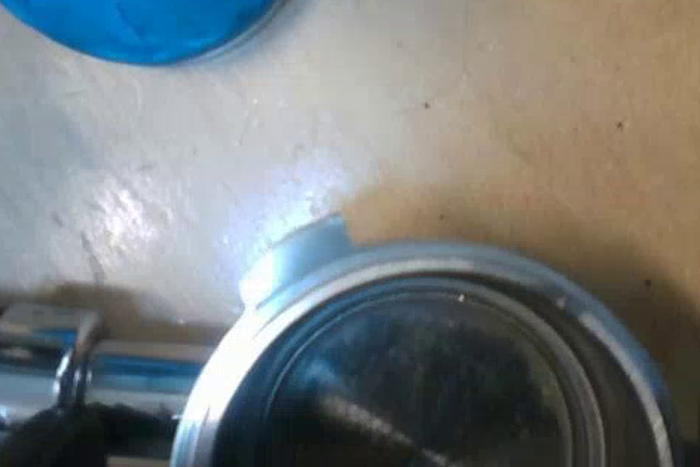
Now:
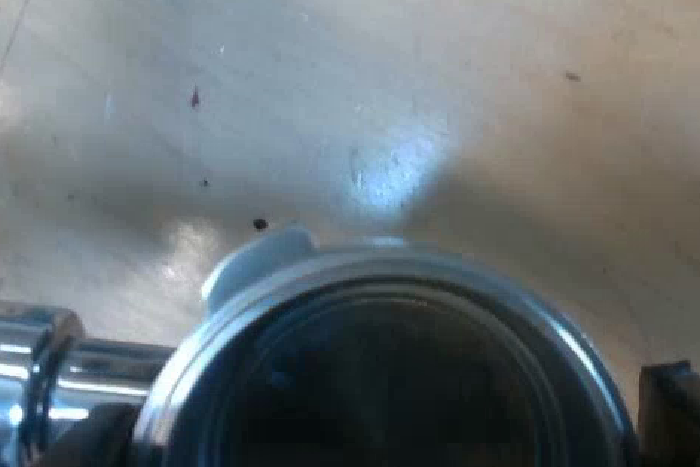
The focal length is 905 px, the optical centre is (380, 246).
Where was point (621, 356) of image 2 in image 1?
out of view
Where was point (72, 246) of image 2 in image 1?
out of view
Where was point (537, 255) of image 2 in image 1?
out of view
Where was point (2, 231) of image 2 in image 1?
out of view
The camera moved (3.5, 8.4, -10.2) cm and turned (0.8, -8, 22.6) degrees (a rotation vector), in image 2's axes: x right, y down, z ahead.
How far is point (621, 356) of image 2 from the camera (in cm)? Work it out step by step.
In image 1: out of view, so can't triangulate
Depth by eye: about 24.7 cm
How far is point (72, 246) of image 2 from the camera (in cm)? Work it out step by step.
In image 1: out of view, so can't triangulate
Depth by eye: about 26.4 cm
